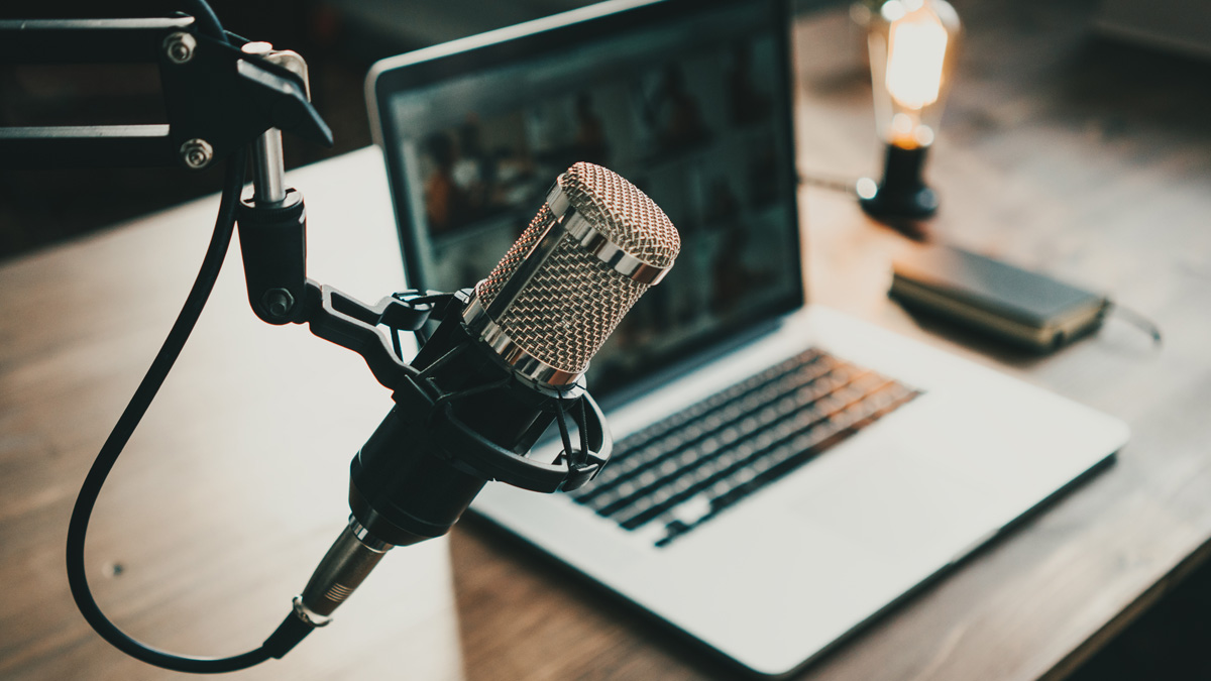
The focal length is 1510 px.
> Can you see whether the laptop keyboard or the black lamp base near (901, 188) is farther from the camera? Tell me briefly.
Looks like the black lamp base.
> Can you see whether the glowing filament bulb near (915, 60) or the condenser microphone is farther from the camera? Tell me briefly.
Looks like the glowing filament bulb.
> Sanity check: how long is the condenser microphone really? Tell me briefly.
Roughly 214 millimetres at its longest.
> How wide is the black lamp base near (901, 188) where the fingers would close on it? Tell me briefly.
Just about 66 millimetres.
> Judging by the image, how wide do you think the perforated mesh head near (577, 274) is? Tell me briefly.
The perforated mesh head near (577, 274): about 50 millimetres.
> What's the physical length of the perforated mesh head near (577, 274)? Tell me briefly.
Somewhere around 76 millimetres.
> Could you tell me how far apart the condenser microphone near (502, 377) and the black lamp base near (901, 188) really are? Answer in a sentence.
That's roughly 769 millimetres.
